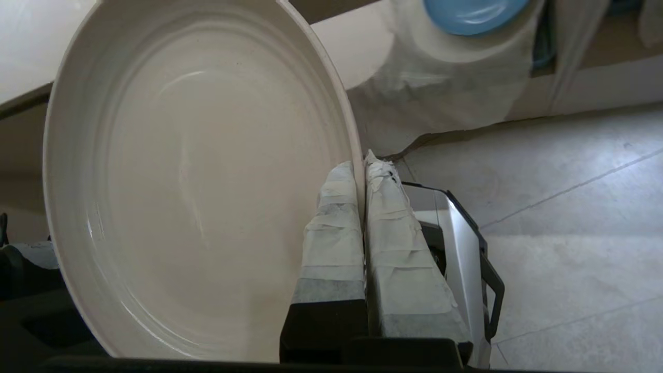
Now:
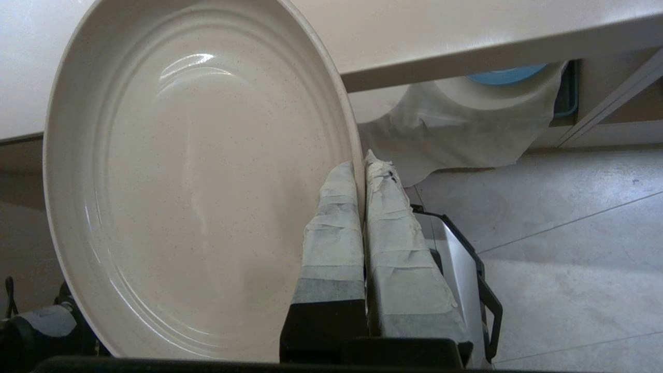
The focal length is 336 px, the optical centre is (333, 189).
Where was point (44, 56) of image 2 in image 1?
[28, 19]
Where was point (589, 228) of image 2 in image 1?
[584, 195]
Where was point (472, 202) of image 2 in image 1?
[466, 179]
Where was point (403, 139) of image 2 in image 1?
[389, 105]
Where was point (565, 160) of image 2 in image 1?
[555, 129]
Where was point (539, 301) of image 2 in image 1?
[539, 274]
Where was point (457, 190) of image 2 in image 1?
[450, 168]
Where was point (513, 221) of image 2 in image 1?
[507, 195]
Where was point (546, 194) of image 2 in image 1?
[538, 164]
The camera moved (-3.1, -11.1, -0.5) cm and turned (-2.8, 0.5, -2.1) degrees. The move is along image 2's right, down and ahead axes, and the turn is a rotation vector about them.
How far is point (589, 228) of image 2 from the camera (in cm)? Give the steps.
Same point in image 1: (584, 195)
Lens distortion: small
Corrected for the turn = (584, 195) rotated by (2.8, -0.5, 2.1) degrees = (579, 188)
Shift in y = 188 - 228 = -40 px
Pixels from centre = 188 - 189 = -1 px
Depth = (focal length * move down - pixels from centre * move ahead) / shift = (336 * (-11.1) - (-1) * (-0.5)) / (-40) = (-3729.6 - 0.5) / (-40) = -3730.1 / (-40) = 93.3 cm
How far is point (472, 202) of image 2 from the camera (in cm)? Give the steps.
Same point in image 1: (466, 179)
Lens distortion: small
Corrected for the turn = (466, 179) rotated by (2.8, -0.5, 2.1) degrees = (463, 167)
Shift in y = 167 - 202 = -35 px
Pixels from centre = 167 - 189 = -22 px
Depth = (focal length * move down - pixels from centre * move ahead) / shift = (336 * (-11.1) - (-22) * (-0.5)) / (-35) = (-3729.6 - 11) / (-35) = -3740.6 / (-35) = 106.9 cm
